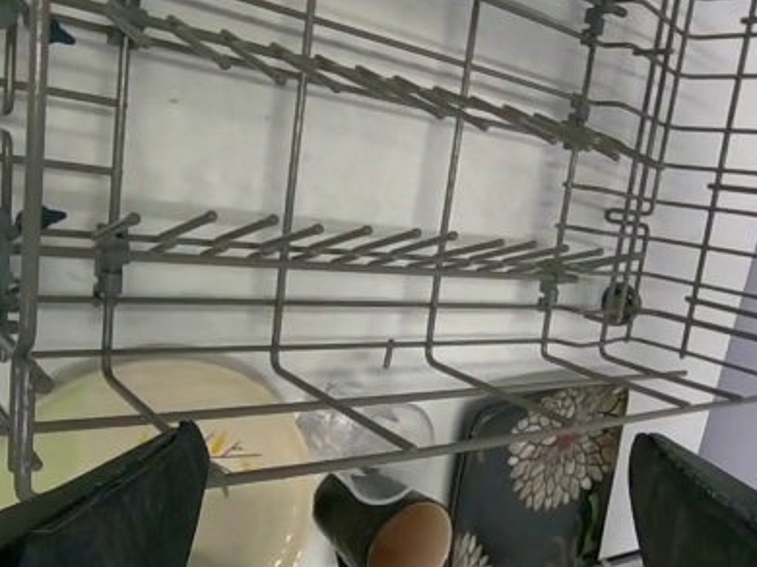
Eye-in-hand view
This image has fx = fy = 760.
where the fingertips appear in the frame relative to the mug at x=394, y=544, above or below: above
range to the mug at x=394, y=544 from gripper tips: 337 millimetres
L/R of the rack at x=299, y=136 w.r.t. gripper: left
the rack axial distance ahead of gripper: 278 millimetres
